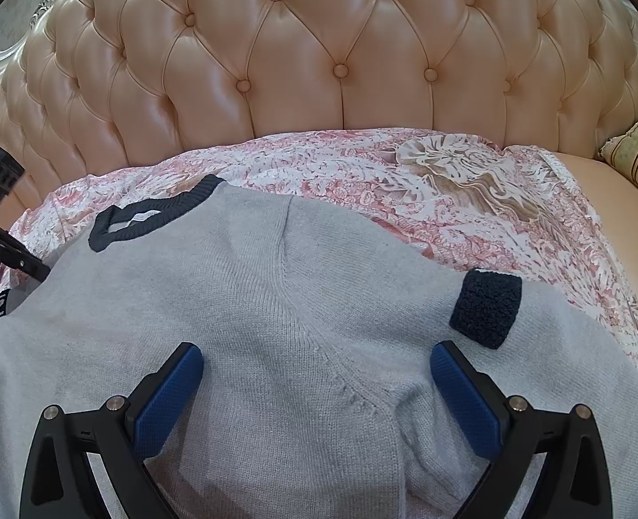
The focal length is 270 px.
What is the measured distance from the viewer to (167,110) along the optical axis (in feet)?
1.146

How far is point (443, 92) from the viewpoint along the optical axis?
31.0 centimetres

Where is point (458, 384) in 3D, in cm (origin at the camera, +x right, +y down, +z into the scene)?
(5.0, 4.4, 8.1)

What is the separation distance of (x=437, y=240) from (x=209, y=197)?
0.590 feet

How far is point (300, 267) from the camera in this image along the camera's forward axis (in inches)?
5.87

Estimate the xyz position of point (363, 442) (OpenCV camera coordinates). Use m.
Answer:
(0.016, 0.066, 0.082)

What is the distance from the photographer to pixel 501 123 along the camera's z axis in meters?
0.319

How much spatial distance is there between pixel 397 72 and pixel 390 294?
1.095 ft

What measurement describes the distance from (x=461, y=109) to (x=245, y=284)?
0.390m

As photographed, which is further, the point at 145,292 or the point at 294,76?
the point at 294,76

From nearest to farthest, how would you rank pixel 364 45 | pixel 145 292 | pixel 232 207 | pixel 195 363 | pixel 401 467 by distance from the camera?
pixel 401 467, pixel 195 363, pixel 145 292, pixel 232 207, pixel 364 45

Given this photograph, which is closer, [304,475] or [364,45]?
[304,475]

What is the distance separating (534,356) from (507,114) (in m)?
0.396

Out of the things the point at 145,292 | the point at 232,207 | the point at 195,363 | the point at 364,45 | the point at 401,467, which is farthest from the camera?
the point at 364,45

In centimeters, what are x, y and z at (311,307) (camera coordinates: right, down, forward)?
(-0.3, 2.3, 13.0)

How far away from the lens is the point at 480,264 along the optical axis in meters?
0.160

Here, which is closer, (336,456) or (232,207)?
(336,456)

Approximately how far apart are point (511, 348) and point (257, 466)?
0.120 m

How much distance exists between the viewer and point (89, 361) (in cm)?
10.5

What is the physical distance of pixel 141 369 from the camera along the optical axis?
10.6 centimetres

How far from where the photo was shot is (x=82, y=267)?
0.559 ft

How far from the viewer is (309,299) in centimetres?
13.3

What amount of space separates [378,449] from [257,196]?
0.179 metres
